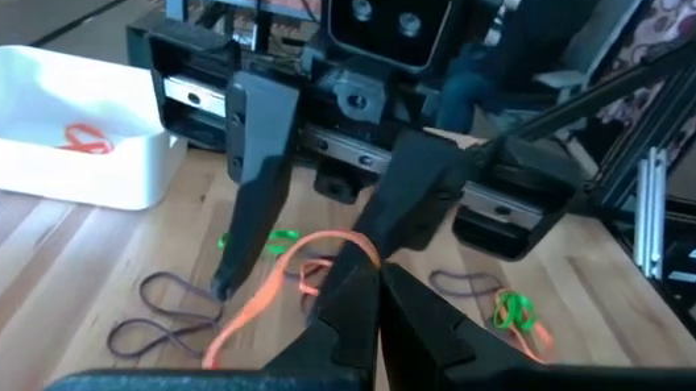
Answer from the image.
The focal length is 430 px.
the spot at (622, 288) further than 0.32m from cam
Yep
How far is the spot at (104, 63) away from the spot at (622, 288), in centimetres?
59.7cm
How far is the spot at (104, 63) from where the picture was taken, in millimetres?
441mm
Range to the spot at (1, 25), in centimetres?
274.7cm
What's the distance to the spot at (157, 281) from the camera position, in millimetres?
329mm
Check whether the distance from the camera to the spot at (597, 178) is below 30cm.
Nope
